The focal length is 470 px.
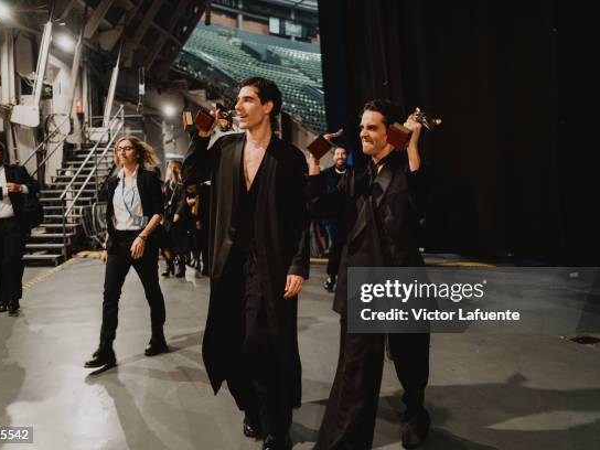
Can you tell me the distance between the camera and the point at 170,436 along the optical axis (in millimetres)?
2495

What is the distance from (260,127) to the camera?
7.79 ft

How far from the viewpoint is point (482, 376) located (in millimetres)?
3379

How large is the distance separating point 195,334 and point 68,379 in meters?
1.34

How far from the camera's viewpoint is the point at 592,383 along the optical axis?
10.6 feet

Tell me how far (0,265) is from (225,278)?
4.23 meters

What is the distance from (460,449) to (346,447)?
0.67 metres

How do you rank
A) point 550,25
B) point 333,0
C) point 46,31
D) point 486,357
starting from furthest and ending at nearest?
point 46,31, point 333,0, point 550,25, point 486,357

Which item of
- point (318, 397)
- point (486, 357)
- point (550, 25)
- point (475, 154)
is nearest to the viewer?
point (318, 397)

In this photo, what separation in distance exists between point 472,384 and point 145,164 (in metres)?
3.07

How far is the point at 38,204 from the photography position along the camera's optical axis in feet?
17.8

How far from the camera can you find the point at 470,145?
24.5 ft

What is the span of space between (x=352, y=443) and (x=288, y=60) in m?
40.0

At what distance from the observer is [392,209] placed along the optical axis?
2.24 meters

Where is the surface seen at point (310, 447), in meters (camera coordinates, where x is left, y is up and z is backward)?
(-0.05, -1.15, -2.40)

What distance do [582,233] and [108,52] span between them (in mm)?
17091

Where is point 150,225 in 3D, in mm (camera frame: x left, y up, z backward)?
(1208, -4, -3725)

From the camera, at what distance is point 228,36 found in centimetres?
3760

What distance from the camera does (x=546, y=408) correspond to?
9.34 feet

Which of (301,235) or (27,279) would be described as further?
(27,279)

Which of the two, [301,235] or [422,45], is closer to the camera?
[301,235]

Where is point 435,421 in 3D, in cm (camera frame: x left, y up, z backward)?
(-77, -112, -268)
